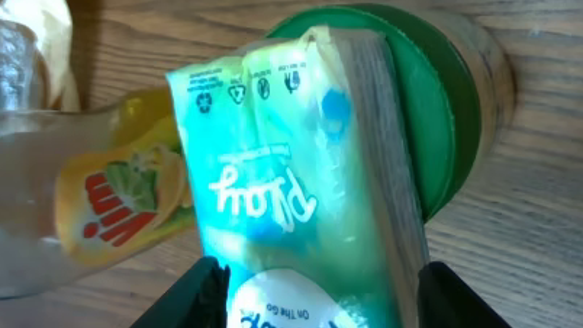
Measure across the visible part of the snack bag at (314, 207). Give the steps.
Physical size ~ 5.2 cm
Endpoints: (200, 231), (413, 188)
Size in the image = sqrt((413 - 200)**2 + (231 - 188)**2) = 217 px
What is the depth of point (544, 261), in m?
0.183
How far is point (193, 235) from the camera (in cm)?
28.4
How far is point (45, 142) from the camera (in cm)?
14.7
